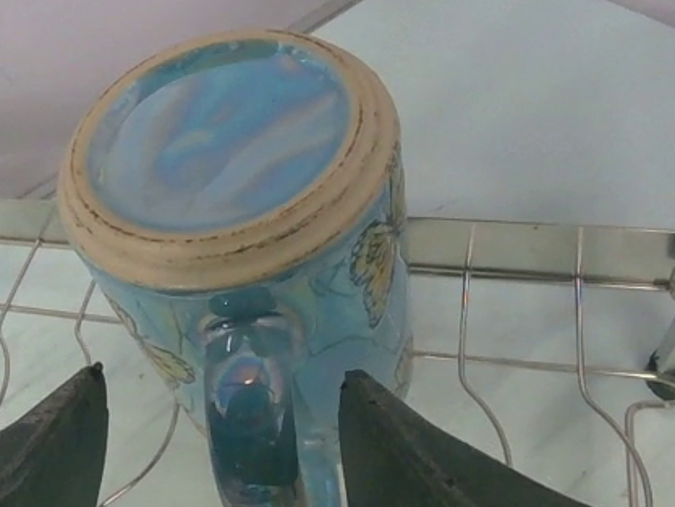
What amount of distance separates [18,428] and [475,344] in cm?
23.6

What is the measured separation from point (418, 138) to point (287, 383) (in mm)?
265

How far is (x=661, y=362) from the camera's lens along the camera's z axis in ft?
0.925

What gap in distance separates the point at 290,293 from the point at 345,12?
36.4cm

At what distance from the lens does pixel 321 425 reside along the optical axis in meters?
0.169

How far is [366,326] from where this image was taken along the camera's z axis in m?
0.170

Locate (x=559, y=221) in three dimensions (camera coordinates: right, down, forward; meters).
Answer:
(0.101, -0.014, 0.343)

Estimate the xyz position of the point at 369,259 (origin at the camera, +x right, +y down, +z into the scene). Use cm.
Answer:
(0.7, 0.2, 16.0)

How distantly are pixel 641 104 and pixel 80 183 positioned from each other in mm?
313

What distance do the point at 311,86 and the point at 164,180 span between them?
0.042 metres

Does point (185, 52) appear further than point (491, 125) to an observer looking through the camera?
No

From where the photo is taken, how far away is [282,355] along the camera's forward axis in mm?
146

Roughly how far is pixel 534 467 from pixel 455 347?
0.058 m

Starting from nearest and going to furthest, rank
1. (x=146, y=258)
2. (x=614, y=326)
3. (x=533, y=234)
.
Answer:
1. (x=146, y=258)
2. (x=533, y=234)
3. (x=614, y=326)

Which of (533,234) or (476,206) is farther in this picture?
(476,206)

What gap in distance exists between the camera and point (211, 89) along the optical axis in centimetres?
17.5

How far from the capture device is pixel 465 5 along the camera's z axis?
0.453 meters

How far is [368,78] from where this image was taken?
0.167 metres

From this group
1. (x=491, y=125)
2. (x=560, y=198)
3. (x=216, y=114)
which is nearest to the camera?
(x=216, y=114)

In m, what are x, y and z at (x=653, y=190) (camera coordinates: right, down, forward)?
(0.143, -0.028, 0.347)

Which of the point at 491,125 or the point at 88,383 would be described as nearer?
the point at 88,383

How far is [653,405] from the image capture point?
0.277m

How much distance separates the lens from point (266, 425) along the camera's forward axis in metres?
0.138
